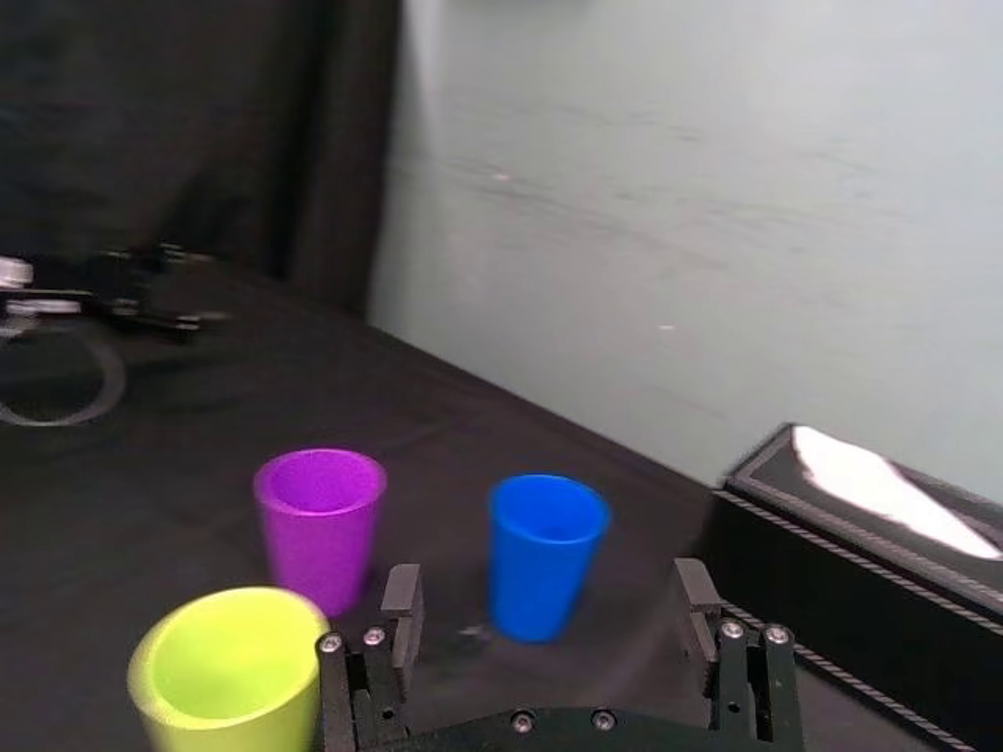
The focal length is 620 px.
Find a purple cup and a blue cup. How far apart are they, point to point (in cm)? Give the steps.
Purple cup: pixel (318, 494), depth ≈ 37.0 cm
Blue cup: pixel (549, 517), depth ≈ 37.9 cm
Difference in the image plane ≈ 14.0 cm
Depth difference = 37.9 - 37.0 = 0.9 cm
Straight-line distance = sqrt(difference in the image plane^2 + depth difference^2) = sqrt(14.0^2 + 0.9^2) = 14.0 cm
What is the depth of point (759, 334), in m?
0.730
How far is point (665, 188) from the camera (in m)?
0.767
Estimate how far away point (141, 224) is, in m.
0.849
